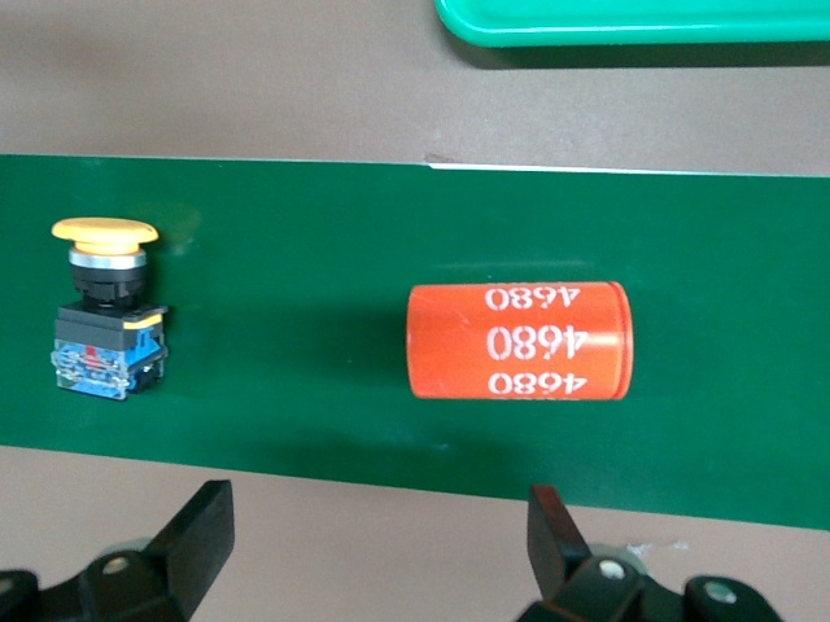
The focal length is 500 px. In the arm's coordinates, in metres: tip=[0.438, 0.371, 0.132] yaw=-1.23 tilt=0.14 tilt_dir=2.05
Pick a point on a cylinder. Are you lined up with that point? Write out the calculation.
Cylinder: at (519, 342)
Where the gripper would land: (414, 421)
Gap right in the picture ≈ 0.043 m
Gap up in the picture ≈ 0.047 m
Picture right, in the arm's axes = (cos(yaw), sin(yaw)) = (cos(-1.23), sin(-1.23)) = (0.334, -0.942)
Picture up, in the arm's axes = (-sin(yaw), cos(yaw)) = (0.942, 0.334)
Move = gap right × picture right + gap up × picture up = 0.043 × (0.334, -0.942) + 0.047 × (0.942, 0.334) = (0.059, -0.025) m
Goal = tip + move = (0.438, 0.371) + (0.059, -0.025) = (0.497, 0.346) m
Distance to move = √(0.059² + (-0.025)²) = 0.064 m
Lined up (within 0.02 m)? 0.064 ≥ 0.02, so no
